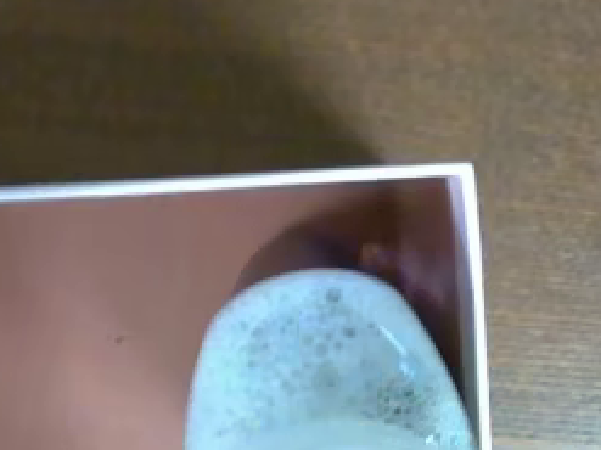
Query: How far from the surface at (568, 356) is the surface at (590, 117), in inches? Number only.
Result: 2.7
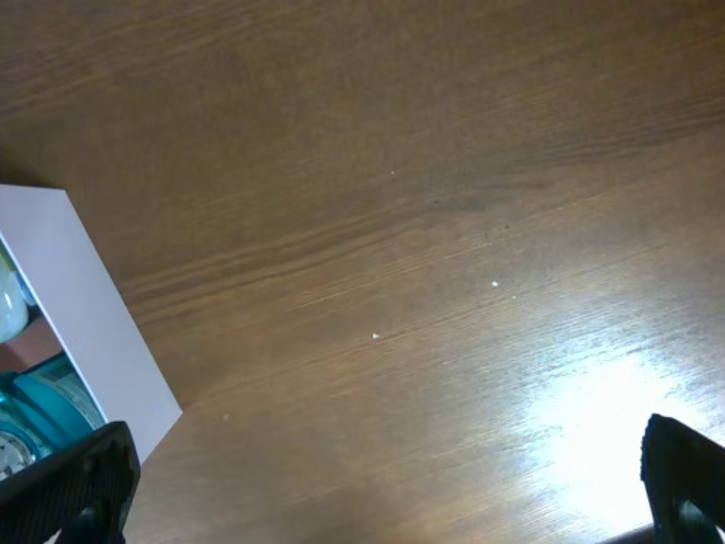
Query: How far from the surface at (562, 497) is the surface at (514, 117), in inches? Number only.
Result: 12.3
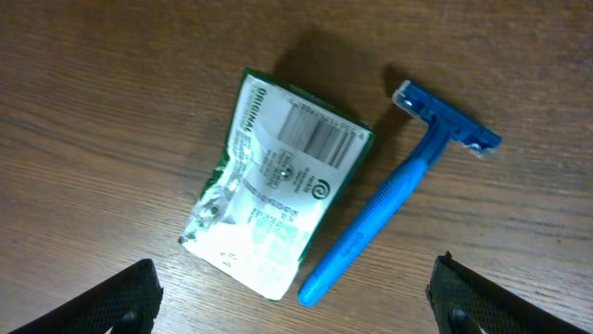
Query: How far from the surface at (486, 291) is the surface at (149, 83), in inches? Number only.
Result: 6.5
